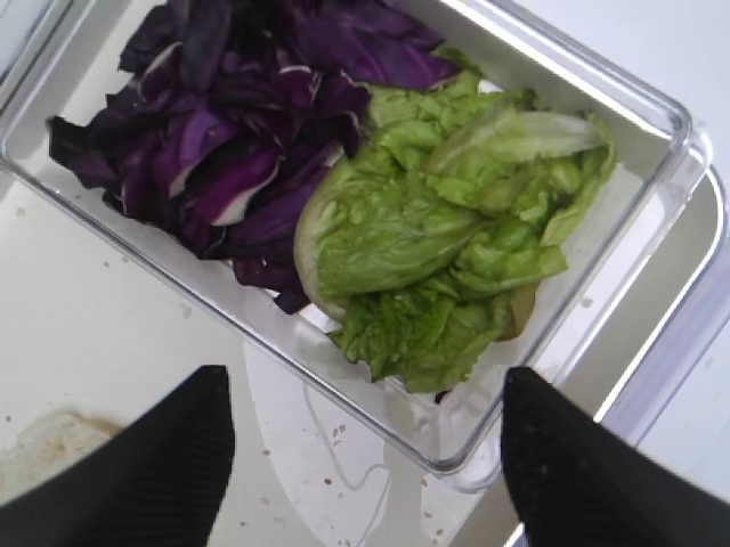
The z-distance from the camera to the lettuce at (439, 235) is 200 mm.
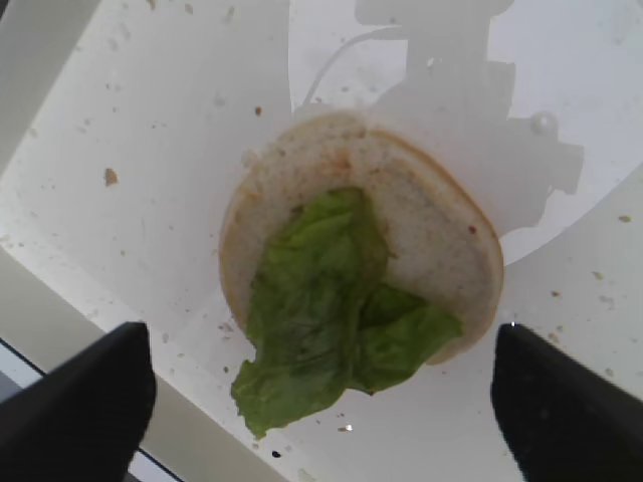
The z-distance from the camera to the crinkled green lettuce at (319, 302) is 143 mm.
